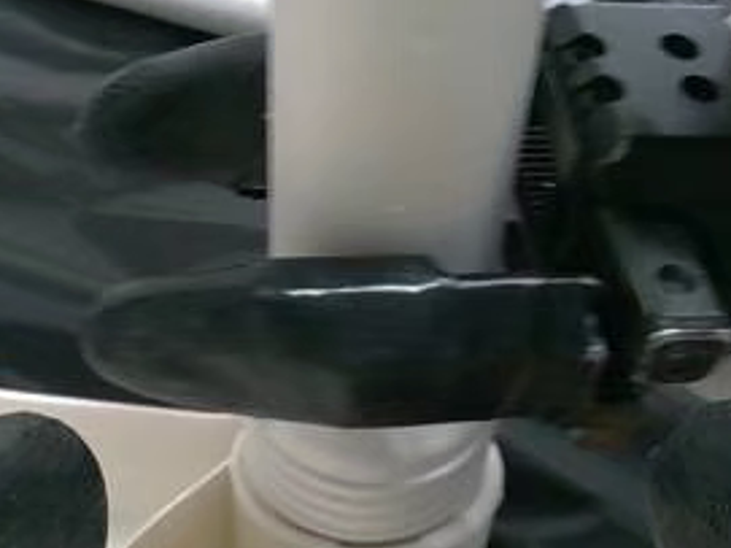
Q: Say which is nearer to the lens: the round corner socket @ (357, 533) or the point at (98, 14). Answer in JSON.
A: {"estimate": "round corner socket @ (357, 533)"}
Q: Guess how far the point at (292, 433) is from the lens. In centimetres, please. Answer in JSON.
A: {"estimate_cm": 19.3}
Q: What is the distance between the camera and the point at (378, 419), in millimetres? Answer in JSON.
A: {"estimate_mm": 155}
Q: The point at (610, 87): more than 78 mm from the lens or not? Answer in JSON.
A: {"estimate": true}
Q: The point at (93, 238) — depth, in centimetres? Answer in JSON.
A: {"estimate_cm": 36.4}
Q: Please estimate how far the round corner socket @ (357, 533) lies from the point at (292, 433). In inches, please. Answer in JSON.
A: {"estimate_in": 0.9}
